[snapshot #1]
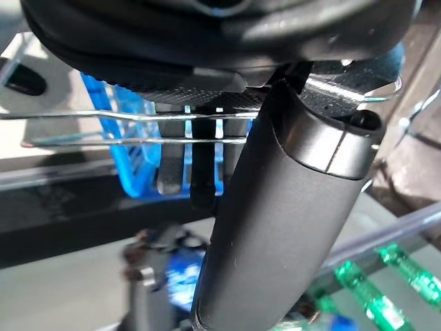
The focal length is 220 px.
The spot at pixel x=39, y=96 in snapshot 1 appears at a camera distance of 58.7 cm.
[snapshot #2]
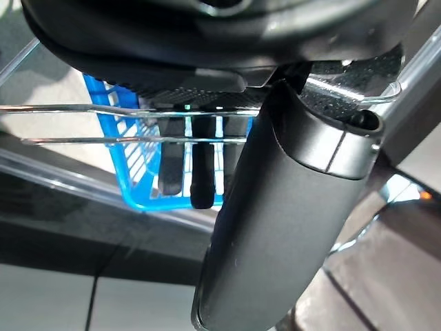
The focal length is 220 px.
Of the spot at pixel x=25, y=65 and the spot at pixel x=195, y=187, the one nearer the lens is the spot at pixel x=195, y=187.
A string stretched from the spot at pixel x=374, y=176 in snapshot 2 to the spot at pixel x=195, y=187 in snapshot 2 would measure 106.0 cm.
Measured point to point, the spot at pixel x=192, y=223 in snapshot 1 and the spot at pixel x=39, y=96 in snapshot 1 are 61.7 cm apart.
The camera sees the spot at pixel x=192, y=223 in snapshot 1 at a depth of 88.7 cm.
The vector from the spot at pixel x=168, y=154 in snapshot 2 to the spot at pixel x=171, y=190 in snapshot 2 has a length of 2.8 cm.
